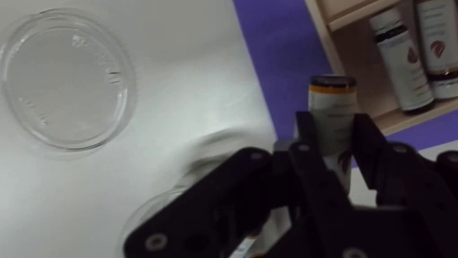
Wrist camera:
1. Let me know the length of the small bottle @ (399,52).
about 7.9cm
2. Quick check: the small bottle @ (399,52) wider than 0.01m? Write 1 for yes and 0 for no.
1
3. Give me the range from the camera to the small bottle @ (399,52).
about 23.8cm
